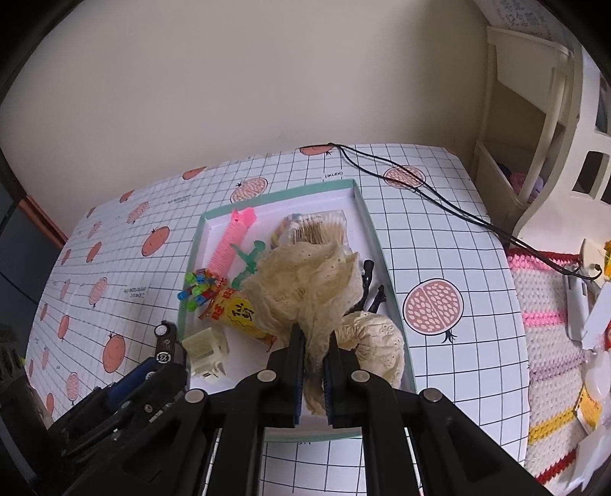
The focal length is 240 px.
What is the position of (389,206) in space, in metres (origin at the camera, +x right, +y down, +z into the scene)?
(0.115, -0.082, 0.302)

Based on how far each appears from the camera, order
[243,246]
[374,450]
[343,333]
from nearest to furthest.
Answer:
[374,450] < [343,333] < [243,246]

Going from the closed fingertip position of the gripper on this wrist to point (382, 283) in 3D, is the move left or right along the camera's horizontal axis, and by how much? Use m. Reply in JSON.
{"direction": "right", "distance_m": 0.076}

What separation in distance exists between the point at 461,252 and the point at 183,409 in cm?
30.3

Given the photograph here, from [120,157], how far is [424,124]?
0.793m

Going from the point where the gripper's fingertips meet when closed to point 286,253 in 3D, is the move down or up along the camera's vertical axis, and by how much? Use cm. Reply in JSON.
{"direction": "up", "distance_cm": 4.4}

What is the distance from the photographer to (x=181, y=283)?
302 mm

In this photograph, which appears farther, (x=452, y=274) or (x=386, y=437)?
(x=452, y=274)

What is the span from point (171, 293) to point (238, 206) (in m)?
0.161

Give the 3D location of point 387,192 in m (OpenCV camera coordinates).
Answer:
(0.120, -0.109, 0.318)

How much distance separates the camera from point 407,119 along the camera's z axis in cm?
35.7

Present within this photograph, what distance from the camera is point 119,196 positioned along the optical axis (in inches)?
21.97

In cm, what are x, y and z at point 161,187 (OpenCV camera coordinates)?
(-36.7, -19.8, 48.5)

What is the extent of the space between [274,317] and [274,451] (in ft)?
0.515

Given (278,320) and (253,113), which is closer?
(278,320)

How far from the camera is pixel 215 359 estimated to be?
8.12 inches

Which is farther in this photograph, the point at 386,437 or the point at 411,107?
the point at 411,107

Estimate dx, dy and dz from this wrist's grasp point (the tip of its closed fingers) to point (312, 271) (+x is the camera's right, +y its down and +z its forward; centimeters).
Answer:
(0.2, -3.3, 0.3)

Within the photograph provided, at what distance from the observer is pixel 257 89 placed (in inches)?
13.22

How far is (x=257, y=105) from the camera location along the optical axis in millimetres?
365

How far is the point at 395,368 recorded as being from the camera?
0.346 feet

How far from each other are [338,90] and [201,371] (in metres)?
0.473

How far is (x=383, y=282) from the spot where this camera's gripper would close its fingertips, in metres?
0.126

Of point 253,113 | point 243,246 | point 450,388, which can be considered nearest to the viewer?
point 450,388

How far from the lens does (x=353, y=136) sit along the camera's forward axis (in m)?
0.406

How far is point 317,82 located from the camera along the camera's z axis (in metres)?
0.323

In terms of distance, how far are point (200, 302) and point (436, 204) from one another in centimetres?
33.4
